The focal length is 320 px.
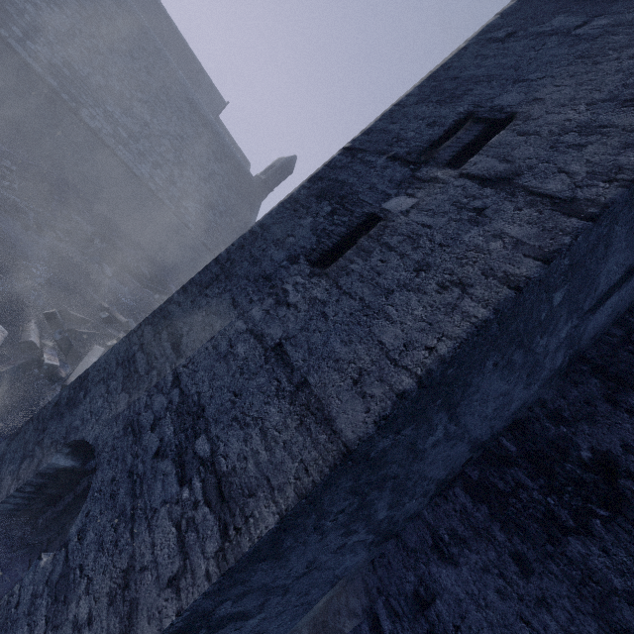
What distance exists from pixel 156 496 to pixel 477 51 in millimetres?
6399

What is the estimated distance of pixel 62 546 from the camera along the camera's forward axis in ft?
9.00

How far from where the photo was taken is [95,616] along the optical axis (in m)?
2.23

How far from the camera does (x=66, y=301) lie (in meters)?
8.23

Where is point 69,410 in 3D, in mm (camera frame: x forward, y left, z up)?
(3961, 3088, -1170)

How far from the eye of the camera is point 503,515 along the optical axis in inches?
133

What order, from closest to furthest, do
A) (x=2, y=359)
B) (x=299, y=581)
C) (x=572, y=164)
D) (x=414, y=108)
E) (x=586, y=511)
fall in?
(x=572, y=164), (x=299, y=581), (x=586, y=511), (x=414, y=108), (x=2, y=359)

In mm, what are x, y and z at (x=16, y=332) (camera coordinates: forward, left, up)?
(6016, 5705, -291)

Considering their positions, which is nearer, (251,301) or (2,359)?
(251,301)

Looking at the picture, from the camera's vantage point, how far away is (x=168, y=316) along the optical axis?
4.14 meters

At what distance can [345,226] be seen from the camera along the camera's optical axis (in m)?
3.46

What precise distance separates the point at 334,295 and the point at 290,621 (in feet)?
11.1

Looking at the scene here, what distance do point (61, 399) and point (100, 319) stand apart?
17.7 feet

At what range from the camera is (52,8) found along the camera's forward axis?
1455cm

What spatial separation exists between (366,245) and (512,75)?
271 centimetres

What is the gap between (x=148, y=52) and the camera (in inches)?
751

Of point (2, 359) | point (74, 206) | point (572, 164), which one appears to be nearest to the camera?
point (572, 164)

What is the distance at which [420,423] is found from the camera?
7.84ft

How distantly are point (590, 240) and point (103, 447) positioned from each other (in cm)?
467

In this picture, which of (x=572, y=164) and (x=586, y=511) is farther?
(x=586, y=511)

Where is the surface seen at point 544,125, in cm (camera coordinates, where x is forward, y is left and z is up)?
(291, -209, 176)

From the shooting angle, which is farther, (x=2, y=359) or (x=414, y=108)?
(x=2, y=359)

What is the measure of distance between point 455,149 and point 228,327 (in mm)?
3049
